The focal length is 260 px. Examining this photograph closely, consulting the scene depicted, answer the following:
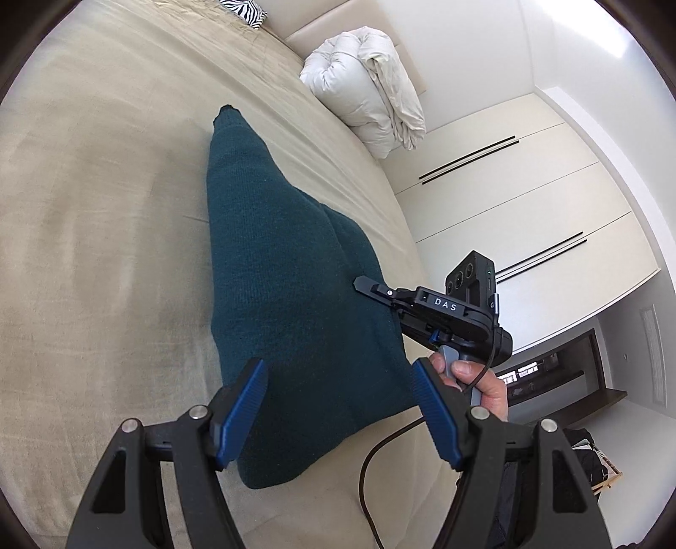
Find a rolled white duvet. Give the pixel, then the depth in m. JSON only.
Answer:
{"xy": [368, 85], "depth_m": 0.855}

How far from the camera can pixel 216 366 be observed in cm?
16.0

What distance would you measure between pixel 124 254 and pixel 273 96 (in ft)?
1.83

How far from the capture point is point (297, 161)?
427 millimetres

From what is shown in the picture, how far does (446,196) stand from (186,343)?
7.003 feet

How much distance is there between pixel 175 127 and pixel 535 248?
6.476 feet

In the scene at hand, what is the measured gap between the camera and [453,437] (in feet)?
0.21

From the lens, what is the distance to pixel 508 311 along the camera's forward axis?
1.46 metres

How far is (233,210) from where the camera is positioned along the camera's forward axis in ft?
0.55

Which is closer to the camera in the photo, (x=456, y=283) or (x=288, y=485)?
(x=288, y=485)

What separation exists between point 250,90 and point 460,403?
57.4cm

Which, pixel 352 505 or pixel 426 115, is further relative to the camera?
pixel 426 115

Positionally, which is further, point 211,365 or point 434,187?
point 434,187

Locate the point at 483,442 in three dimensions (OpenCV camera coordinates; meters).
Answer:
(0.042, 0.044, 0.057)

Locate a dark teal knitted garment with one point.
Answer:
(287, 296)

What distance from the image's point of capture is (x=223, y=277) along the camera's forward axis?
0.15 meters

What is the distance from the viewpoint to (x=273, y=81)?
0.53 meters

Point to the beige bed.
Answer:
(93, 220)

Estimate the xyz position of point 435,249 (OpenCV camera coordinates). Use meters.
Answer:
(0.743, -0.314, 1.850)

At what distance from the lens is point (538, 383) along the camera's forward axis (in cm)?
270.1
